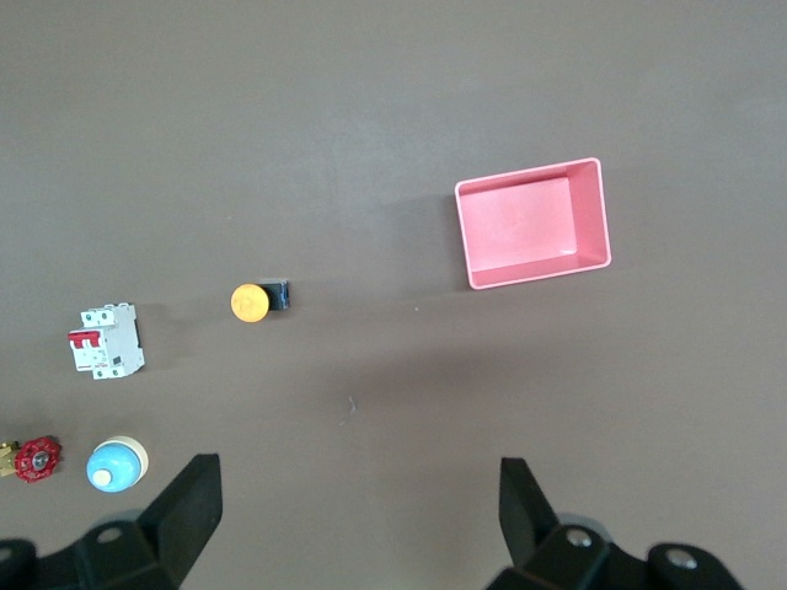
- Planning a pinch grasp on the yellow button: how wide is it, in centimeters? Round it. Answer in a sentence.
- The real width of the yellow button is roughly 4 centimetres.
- What depth does the camera see the yellow button at, in centimeters? Round it. Answer in a sentence.
- The yellow button is at a depth of 48 centimetres.
- What is the distance between the camera and the pink bin, in centimeters? Round it. Answer in a sentence.
- The scene depth at the pink bin is 54 centimetres.
